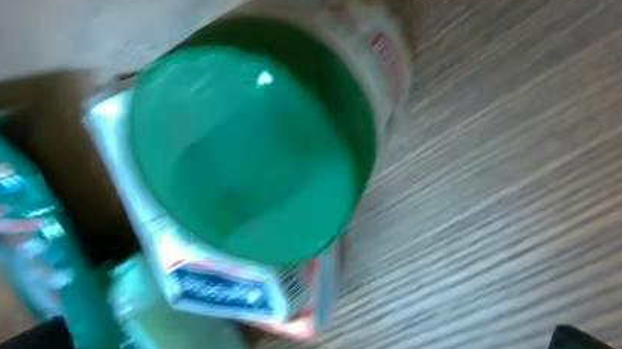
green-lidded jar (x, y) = <253, 145>
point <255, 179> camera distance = 12.9 centimeters
